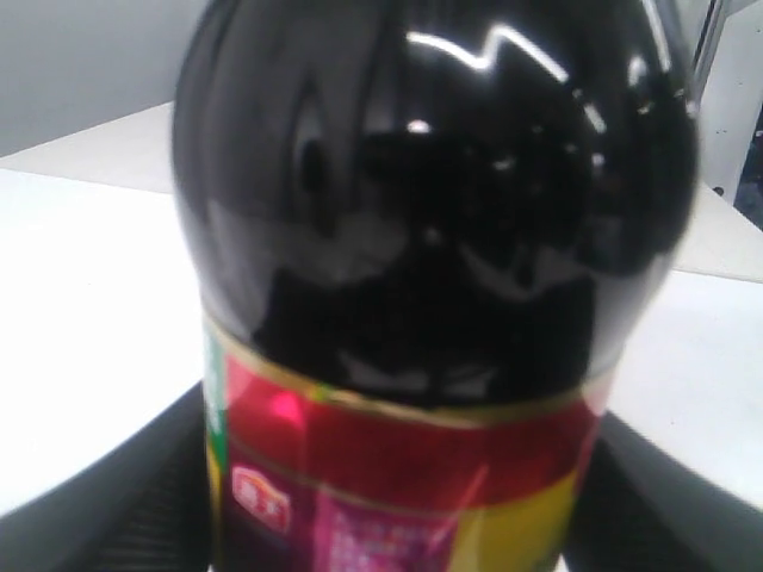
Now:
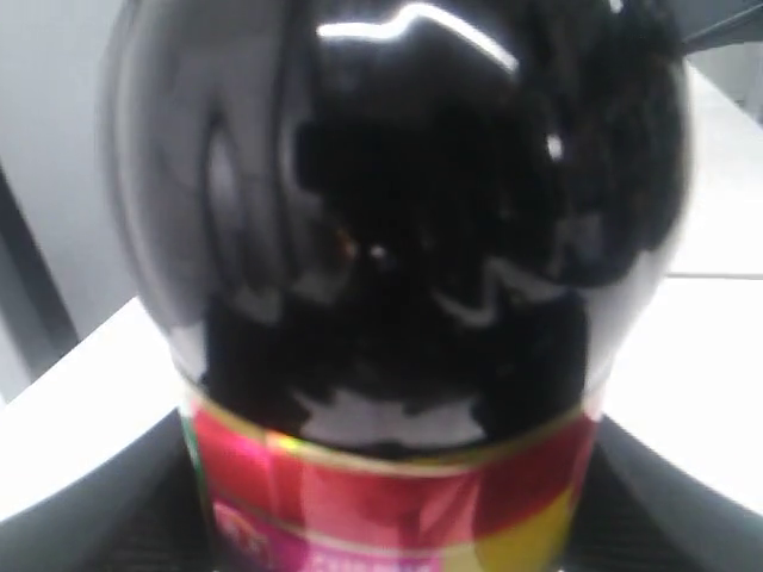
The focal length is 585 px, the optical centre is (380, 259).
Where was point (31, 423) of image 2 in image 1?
out of view
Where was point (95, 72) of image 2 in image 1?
out of view
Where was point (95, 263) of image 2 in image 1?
out of view
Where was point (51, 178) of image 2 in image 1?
out of view
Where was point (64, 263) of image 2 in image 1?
out of view
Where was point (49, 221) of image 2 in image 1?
out of view
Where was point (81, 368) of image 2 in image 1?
out of view
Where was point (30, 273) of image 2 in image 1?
out of view
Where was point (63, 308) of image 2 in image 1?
out of view
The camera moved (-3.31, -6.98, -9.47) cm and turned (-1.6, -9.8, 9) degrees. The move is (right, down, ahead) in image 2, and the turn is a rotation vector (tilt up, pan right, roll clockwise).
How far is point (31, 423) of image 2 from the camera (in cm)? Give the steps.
Match in image 1: out of view, so can't triangulate
Depth: about 45.0 cm
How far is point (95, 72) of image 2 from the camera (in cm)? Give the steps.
Match in image 1: out of view, so can't triangulate
Depth: about 97.1 cm
